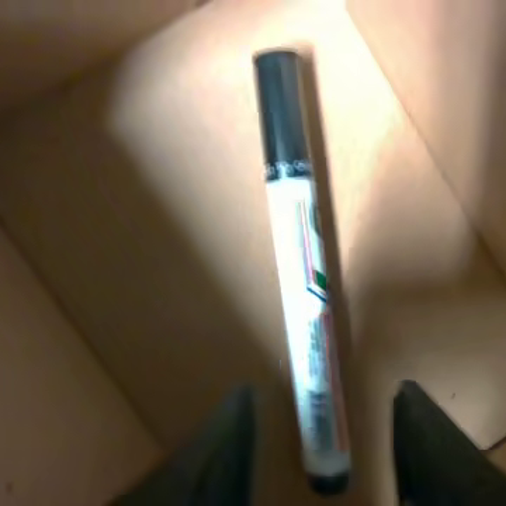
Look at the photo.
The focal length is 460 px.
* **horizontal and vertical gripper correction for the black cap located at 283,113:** Left: 0 inches, then up: 2 inches
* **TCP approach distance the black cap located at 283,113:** 2 inches
